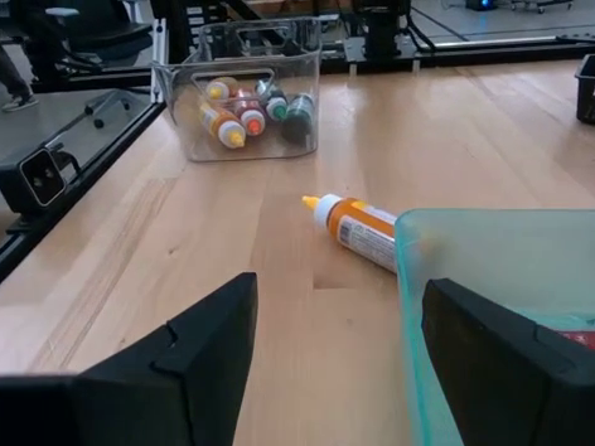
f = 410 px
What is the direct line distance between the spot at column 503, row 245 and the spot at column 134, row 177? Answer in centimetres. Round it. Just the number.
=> 36
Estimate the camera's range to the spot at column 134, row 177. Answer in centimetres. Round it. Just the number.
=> 44
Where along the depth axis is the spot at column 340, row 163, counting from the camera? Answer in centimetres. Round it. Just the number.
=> 42
